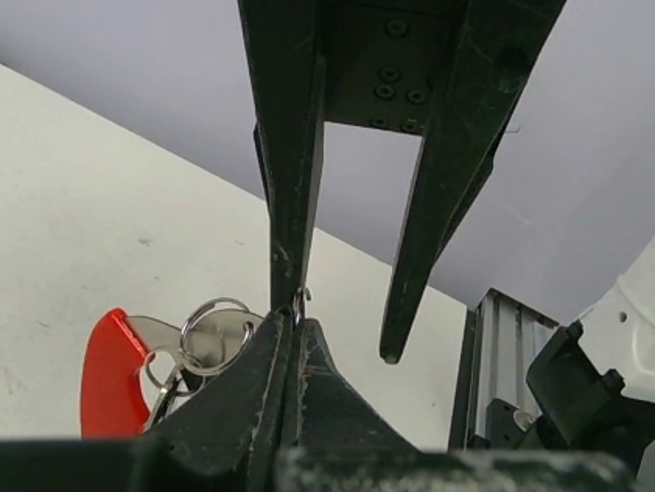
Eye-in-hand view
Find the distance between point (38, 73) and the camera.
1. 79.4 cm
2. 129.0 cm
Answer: 1.
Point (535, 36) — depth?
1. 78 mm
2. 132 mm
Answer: 2.
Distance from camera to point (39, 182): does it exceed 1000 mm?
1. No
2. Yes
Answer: 1.
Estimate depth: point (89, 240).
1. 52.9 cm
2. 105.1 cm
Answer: 1.
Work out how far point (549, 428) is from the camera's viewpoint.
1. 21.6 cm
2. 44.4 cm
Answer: 2.
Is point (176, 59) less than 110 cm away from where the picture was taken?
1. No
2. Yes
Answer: 2.
